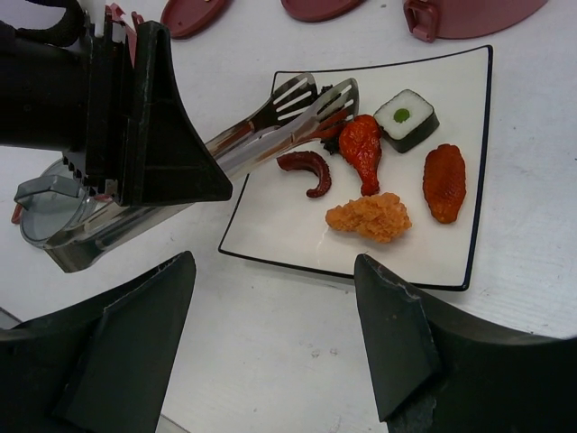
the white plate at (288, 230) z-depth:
33 cm
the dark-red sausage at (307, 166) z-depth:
34 cm
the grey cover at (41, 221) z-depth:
49 cm
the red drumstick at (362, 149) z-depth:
30 cm
